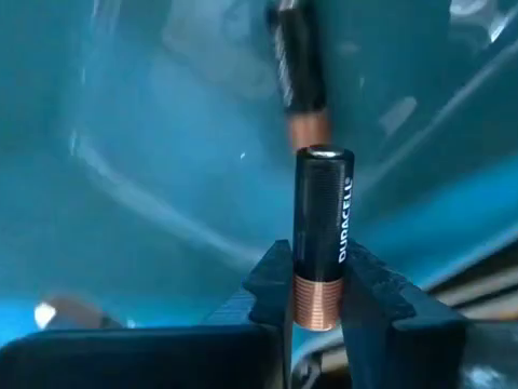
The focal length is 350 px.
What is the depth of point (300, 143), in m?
0.125
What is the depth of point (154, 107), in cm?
13.7
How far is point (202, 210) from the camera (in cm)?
16.5
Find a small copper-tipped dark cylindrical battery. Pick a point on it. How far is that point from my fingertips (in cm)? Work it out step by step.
Where the fingertips would meet: at (315, 253), depth ≈ 10.9 cm
Small copper-tipped dark cylindrical battery: at (324, 161), depth ≈ 8.1 cm
Ahead = object depth - fingertip depth = 8.1 - 10.9 = -2.8 cm
Right of the fingertips ≈ -0.1 cm
Down from the fingertips ≈ -2.6 cm
Total distance = √(ahead² + right² + down²) = √((-2.8)² + (-0.1)² + (-2.6)²) = 3.8 cm
